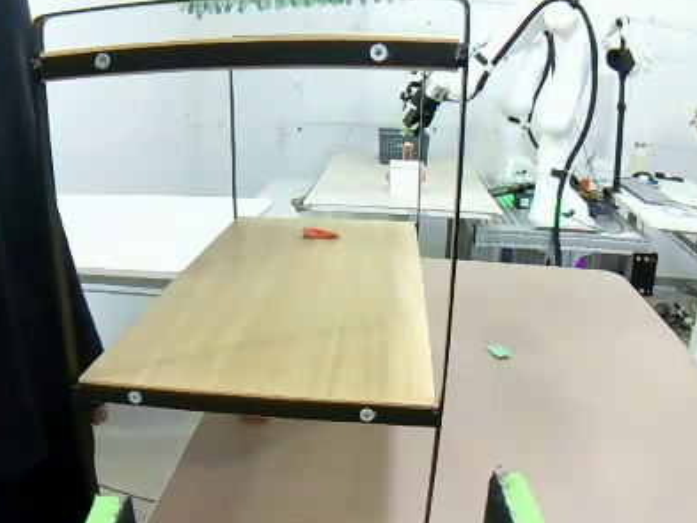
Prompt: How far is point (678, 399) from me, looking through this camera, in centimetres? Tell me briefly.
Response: The range from the camera to point (678, 399) is 66.2 cm.

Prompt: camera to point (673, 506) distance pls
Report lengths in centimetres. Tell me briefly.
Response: The camera is separated from point (673, 506) by 48.0 cm.

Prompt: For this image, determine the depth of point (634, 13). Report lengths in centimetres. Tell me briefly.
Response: Point (634, 13) appears at a camera distance of 321.5 cm.

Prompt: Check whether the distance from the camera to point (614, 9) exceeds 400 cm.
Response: no

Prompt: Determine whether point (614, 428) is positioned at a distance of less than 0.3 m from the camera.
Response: no

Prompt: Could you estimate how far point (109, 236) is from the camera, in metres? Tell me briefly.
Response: The range from the camera to point (109, 236) is 1.237 m.

